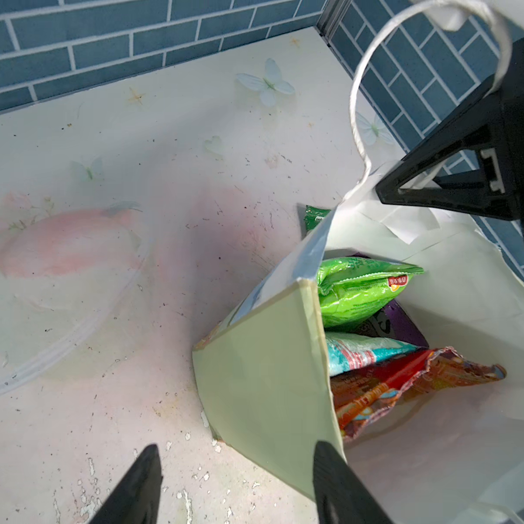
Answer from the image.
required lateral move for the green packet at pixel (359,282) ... right
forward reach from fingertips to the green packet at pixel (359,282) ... 0.14 meters
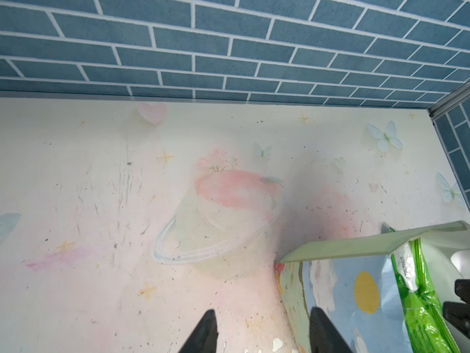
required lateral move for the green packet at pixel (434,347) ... right
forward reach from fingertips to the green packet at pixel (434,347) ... 0.07 meters
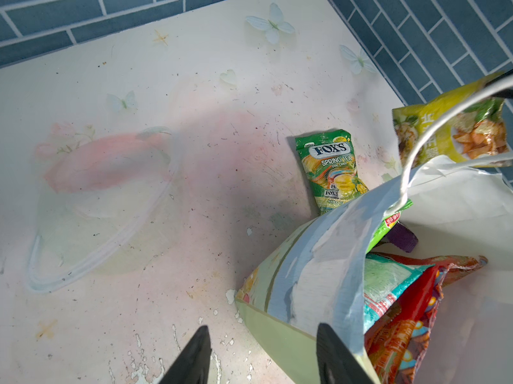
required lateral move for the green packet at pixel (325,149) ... right
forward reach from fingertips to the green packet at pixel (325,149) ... 0.36 meters
